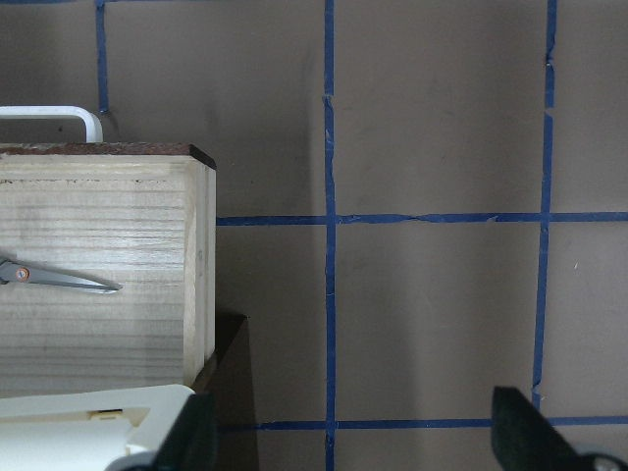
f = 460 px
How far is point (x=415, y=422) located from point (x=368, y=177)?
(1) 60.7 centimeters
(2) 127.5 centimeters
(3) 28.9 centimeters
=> 3
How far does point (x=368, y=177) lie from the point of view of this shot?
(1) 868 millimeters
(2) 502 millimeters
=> 2
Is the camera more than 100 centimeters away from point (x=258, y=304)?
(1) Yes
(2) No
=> 2
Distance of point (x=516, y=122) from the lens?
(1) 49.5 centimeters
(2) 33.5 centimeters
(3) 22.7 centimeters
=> 1
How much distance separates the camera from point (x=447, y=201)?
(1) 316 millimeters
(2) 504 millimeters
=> 2
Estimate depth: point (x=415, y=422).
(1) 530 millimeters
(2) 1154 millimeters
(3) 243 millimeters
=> 1
